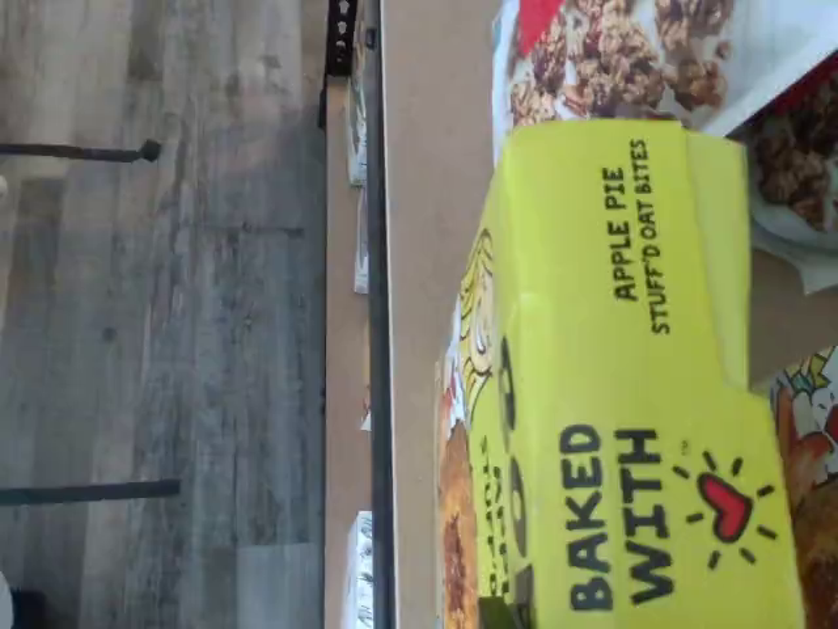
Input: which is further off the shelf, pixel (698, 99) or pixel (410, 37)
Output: pixel (698, 99)
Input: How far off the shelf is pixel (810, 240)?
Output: around 3.1 cm
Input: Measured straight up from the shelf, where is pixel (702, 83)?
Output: around 10.8 cm
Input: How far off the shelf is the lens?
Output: around 27.8 cm
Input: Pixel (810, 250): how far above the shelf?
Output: around 2.4 cm
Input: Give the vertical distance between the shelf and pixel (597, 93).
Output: around 7.9 cm
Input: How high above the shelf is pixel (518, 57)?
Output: around 4.3 cm
